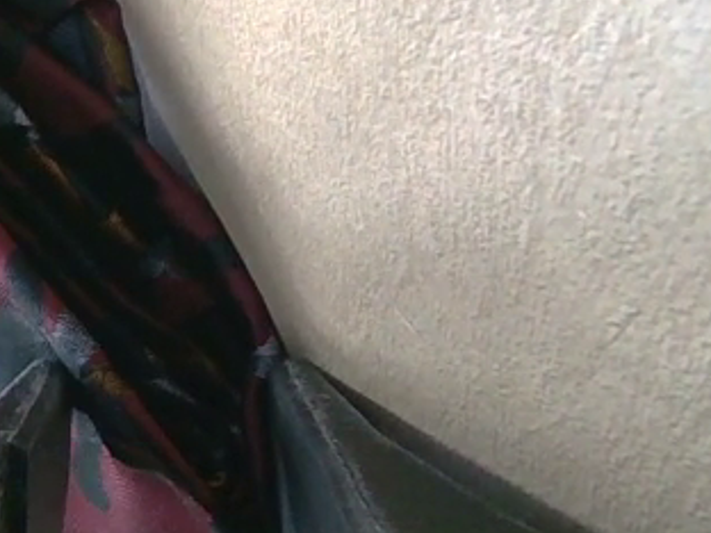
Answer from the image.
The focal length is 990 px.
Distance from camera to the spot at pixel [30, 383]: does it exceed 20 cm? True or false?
False
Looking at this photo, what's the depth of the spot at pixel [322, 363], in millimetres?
139 mm.
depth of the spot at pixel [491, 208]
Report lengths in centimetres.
8.5 cm, roughly.
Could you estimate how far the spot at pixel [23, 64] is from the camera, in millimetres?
Somewhere near 147 mm.
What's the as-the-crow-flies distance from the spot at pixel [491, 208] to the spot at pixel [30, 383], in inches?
Somewhere around 2.7 in.
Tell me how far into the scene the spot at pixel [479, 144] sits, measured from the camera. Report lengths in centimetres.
About 8.2 cm from the camera.
